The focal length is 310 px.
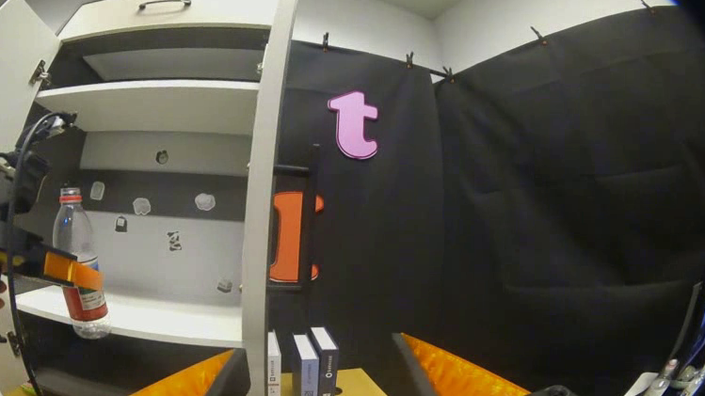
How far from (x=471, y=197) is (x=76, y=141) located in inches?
48.15

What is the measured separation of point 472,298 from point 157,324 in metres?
0.93

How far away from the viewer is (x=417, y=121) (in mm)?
1116

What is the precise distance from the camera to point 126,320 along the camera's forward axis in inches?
14.01

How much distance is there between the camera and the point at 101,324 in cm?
25.7

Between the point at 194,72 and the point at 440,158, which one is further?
the point at 440,158

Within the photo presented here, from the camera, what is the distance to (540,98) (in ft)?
2.56

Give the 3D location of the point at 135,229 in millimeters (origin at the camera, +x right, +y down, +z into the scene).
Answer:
(-526, 78, 590)

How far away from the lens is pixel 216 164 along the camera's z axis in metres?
0.68

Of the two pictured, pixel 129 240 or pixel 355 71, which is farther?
pixel 355 71

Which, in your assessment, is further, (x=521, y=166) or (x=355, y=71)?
(x=355, y=71)

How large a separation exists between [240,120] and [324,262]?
54.0 cm

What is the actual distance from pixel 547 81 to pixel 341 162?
770mm

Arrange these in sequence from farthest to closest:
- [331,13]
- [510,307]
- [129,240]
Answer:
1. [331,13]
2. [510,307]
3. [129,240]

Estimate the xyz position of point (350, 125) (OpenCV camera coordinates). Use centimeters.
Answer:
(-0.1, -28.4, 101.2)

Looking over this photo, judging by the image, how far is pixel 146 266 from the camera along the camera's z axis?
1.936ft

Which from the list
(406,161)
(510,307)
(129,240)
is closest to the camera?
(129,240)

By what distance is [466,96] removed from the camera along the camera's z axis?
1079 millimetres

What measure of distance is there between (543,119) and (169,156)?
1.07m

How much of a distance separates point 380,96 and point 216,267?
88.7cm

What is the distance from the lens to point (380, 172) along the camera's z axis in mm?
1021

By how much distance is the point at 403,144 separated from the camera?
3.528 feet

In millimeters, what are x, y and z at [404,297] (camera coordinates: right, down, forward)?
(190, 390, 988)
